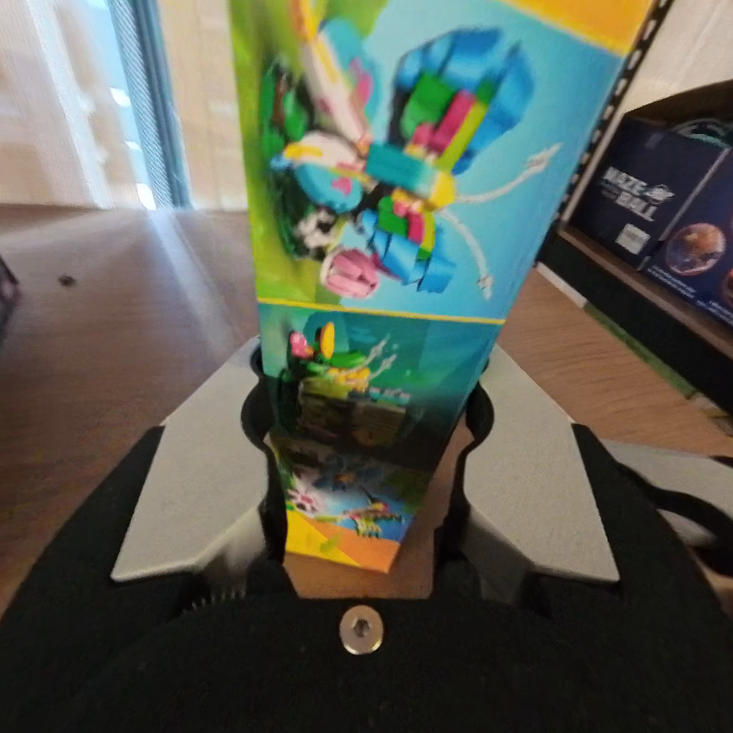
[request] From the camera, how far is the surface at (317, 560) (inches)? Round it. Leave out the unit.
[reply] 8
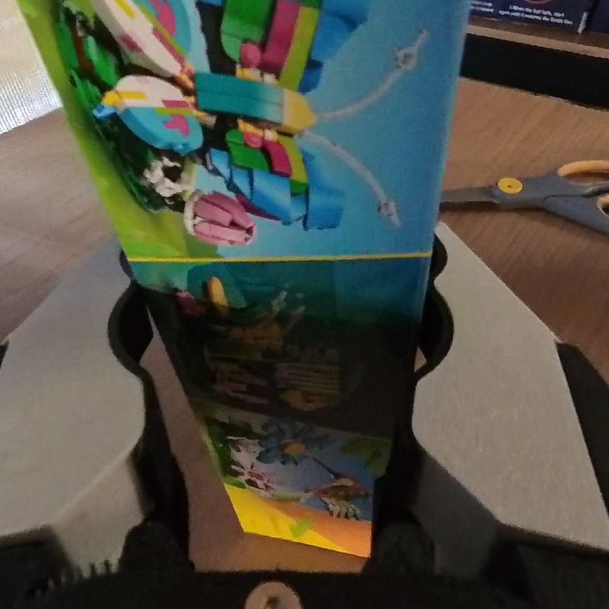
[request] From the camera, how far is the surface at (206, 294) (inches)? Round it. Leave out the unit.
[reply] 4
